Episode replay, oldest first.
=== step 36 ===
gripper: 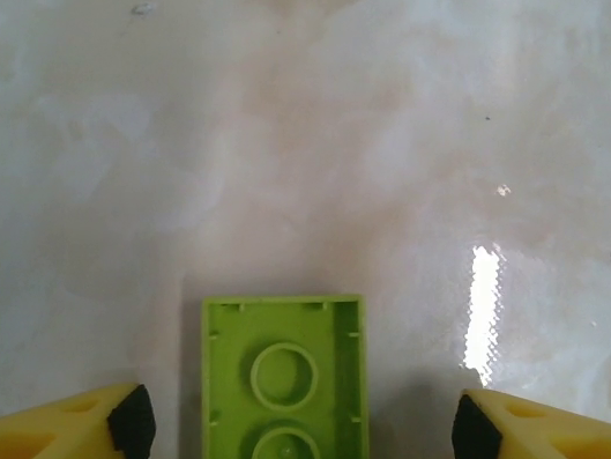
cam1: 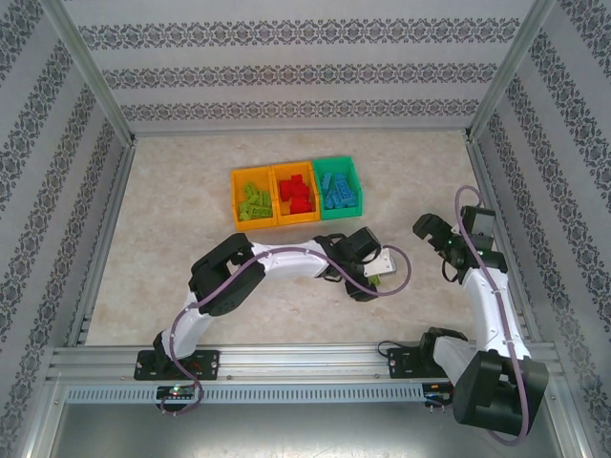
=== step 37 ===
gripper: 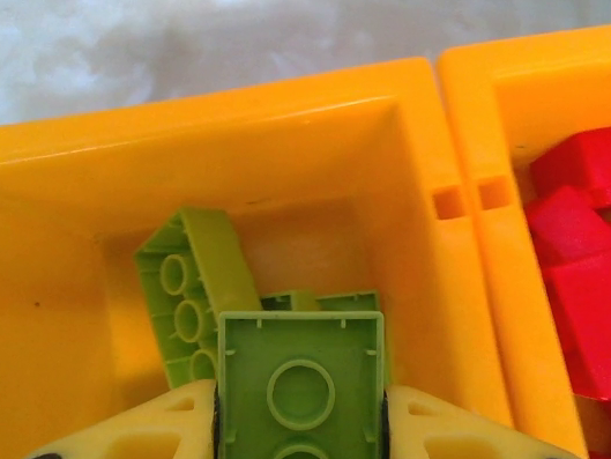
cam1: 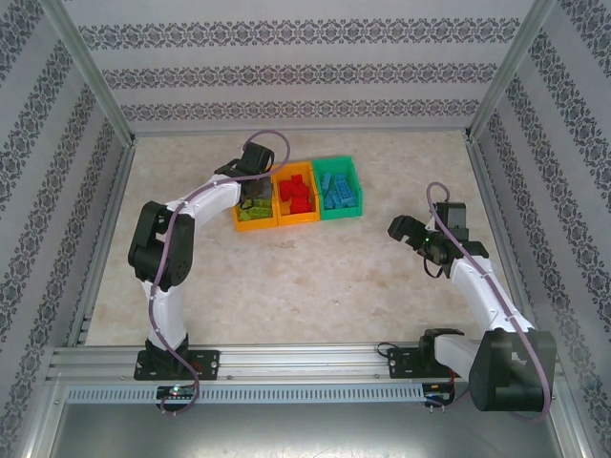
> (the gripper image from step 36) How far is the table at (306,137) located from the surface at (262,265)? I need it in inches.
1.2 inches
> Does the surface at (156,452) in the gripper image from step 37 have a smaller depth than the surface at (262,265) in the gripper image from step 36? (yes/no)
yes
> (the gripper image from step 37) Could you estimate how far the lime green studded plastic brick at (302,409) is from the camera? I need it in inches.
3.2 inches
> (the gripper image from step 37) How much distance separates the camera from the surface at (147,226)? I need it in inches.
6.3 inches
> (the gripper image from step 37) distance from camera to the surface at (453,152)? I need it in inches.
3.9 inches
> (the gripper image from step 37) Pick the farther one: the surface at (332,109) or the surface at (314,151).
the surface at (314,151)
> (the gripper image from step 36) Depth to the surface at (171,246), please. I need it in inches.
4.0 inches
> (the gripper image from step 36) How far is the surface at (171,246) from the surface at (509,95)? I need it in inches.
3.5 inches
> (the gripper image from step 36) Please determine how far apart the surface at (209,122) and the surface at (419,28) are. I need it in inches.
2.2 inches
